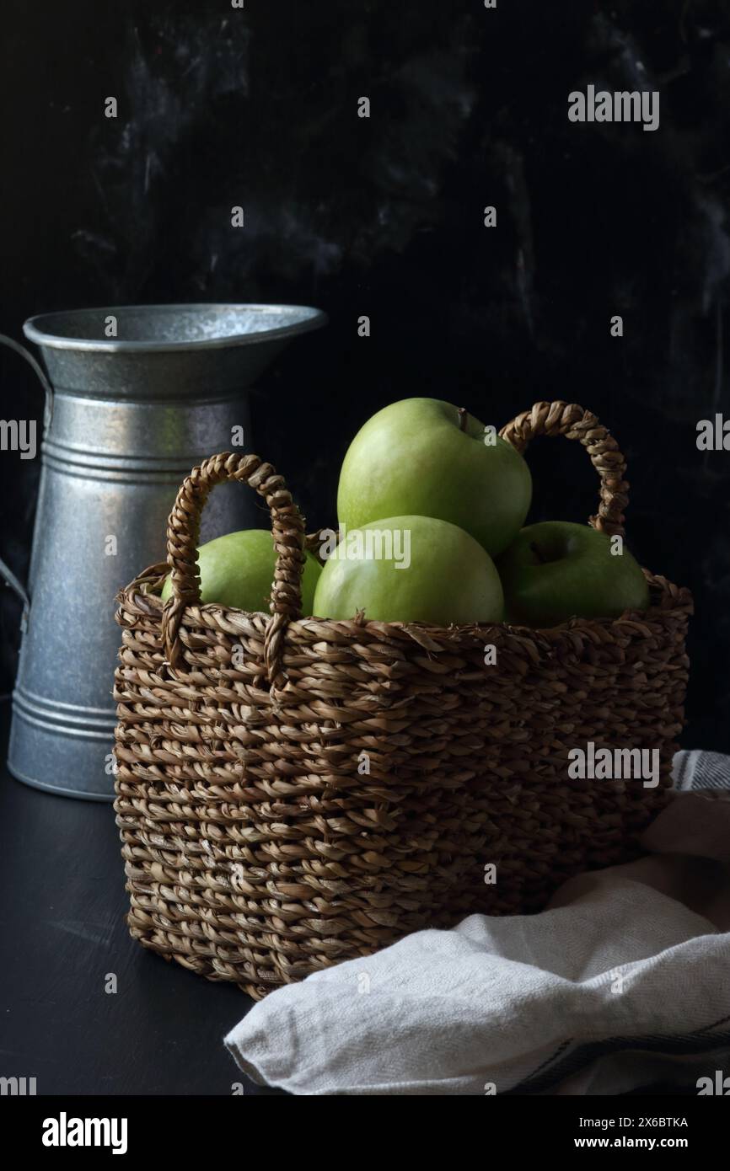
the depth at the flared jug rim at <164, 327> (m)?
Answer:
The depth is 1.169 m.
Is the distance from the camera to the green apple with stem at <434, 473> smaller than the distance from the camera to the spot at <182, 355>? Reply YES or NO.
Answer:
YES
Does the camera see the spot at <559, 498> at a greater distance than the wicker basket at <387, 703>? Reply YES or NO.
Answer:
YES
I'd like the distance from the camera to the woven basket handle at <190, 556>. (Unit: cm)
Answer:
About 87.9 cm.
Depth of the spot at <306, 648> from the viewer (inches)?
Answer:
It's 33.0 in away.
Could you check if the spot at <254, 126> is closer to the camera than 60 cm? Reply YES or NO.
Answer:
NO
